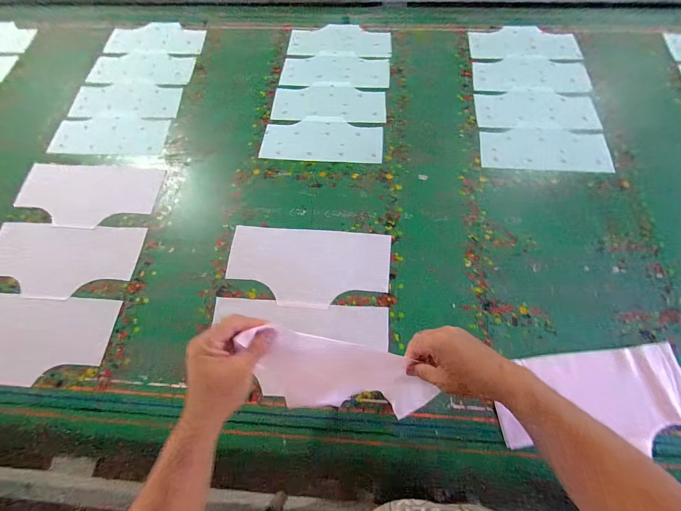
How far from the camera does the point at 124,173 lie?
71.0 cm

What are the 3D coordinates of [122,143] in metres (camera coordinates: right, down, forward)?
(-0.527, -0.270, 0.740)

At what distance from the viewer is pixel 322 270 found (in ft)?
1.993

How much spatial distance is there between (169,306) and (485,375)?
573 mm

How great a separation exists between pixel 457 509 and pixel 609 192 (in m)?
0.661

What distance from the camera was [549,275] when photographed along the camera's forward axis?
0.588m

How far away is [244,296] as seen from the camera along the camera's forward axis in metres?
0.592

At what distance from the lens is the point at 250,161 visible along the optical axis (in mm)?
715

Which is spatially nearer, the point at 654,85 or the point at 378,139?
the point at 378,139

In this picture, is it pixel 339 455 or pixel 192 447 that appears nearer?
pixel 192 447

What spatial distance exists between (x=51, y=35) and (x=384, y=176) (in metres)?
1.054

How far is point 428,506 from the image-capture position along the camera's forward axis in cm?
38.8

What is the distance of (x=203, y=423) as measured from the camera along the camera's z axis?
0.355 m

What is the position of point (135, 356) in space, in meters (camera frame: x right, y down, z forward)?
(-0.378, 0.186, 0.565)

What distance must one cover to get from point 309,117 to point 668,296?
0.841m

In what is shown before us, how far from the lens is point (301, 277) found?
0.606 meters

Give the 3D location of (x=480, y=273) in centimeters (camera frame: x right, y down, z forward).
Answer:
(27.4, 3.5, 59.9)

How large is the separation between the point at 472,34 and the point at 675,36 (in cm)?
53.2

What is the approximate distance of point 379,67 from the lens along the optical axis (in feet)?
2.635

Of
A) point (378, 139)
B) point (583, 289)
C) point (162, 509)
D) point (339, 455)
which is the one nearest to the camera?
point (162, 509)

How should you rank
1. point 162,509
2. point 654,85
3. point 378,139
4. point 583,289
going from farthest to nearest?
point 654,85, point 378,139, point 583,289, point 162,509

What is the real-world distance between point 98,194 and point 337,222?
557 millimetres

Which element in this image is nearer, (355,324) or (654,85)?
(355,324)
